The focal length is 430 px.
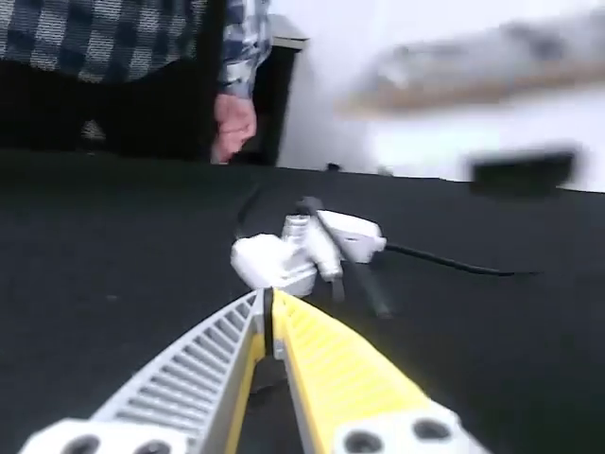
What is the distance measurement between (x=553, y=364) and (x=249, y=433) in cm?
19.3

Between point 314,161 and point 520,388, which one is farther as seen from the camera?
point 314,161

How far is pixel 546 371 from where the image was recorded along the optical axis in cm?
25.6

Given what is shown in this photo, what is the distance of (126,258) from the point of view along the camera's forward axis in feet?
0.89

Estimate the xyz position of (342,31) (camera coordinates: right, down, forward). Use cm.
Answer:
(20.8, -78.6, 176.9)

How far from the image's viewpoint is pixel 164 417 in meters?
0.08

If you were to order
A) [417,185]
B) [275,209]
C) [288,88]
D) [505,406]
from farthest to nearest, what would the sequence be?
[288,88] → [417,185] → [275,209] → [505,406]

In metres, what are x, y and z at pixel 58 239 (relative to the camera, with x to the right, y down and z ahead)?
(-0.149, 0.011, 0.275)

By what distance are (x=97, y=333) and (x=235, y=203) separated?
0.16 m

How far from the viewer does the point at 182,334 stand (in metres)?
0.23

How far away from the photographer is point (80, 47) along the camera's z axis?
1.527ft

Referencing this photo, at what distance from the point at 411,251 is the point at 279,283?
12.6cm

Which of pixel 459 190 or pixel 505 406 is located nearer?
pixel 505 406

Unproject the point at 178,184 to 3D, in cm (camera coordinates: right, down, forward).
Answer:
(-9.6, -3.2, 36.2)

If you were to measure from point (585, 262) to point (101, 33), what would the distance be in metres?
0.53

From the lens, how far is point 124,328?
0.22 metres

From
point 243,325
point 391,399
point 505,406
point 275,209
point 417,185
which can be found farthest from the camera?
point 417,185

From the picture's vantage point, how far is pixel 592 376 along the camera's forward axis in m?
0.26

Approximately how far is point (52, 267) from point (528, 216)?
1.366 feet

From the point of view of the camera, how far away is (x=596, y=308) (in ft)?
1.04

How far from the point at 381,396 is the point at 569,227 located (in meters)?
0.42

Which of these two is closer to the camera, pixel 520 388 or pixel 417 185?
pixel 520 388

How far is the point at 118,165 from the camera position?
14.73 inches
